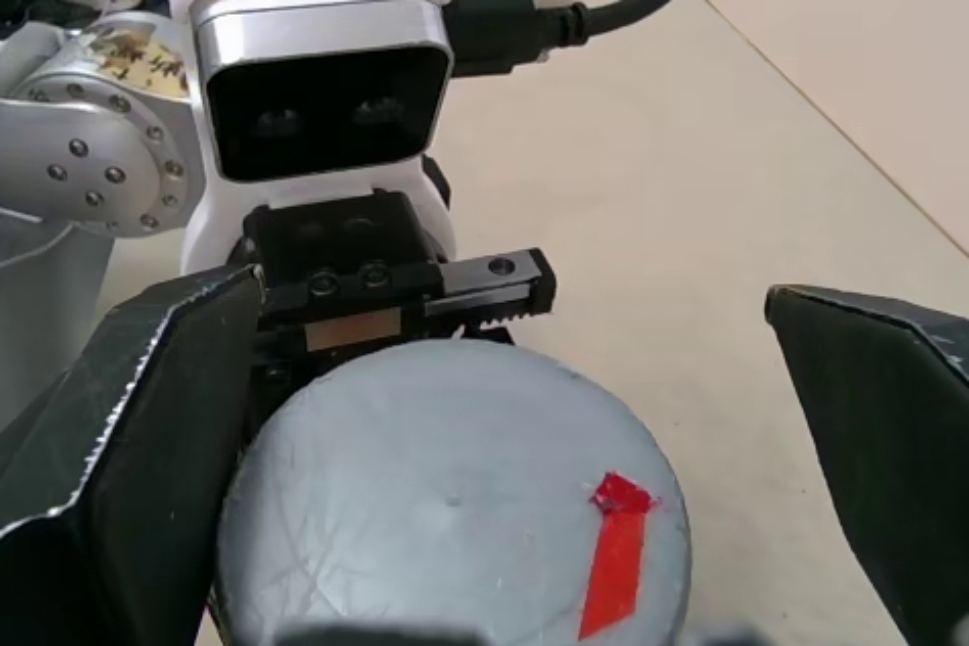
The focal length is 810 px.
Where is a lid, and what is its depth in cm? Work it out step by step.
Position in the image: (450, 510)
Opposite edges: (237, 474), (689, 545)
Apparent span = √((689 − 237)² + (545 − 474)²) = 458 px
Real span ≈ 4.4 cm
Depth = focal length × real span ÷ apparent span = 810 × 4.4 ÷ 458 = 7.8 cm
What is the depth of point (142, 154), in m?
0.227
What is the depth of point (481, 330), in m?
0.170
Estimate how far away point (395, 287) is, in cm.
15.5
